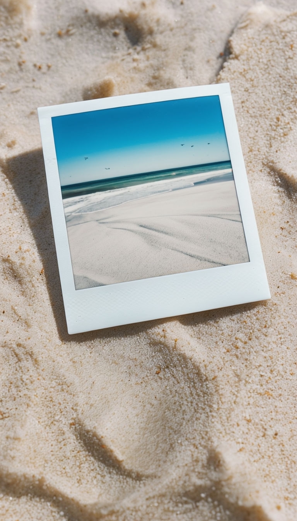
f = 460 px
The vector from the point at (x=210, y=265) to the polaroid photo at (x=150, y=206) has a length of 0.04 metres.
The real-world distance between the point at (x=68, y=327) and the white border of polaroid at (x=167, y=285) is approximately 0.05 metres.
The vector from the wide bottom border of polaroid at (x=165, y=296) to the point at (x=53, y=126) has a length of 0.09 metres.
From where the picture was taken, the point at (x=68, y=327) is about 0.20 metres away.
